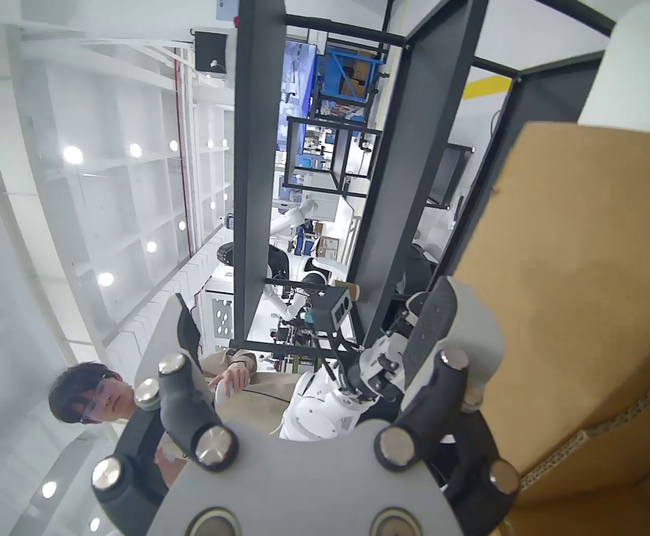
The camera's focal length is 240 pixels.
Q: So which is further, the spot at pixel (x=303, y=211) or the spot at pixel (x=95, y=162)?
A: The spot at pixel (x=95, y=162).
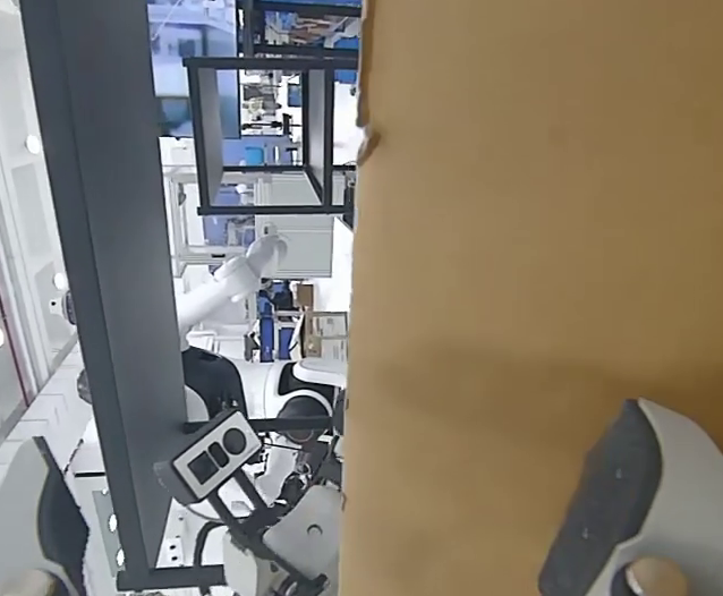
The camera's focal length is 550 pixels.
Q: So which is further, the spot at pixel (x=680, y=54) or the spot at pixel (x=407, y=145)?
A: The spot at pixel (x=407, y=145).
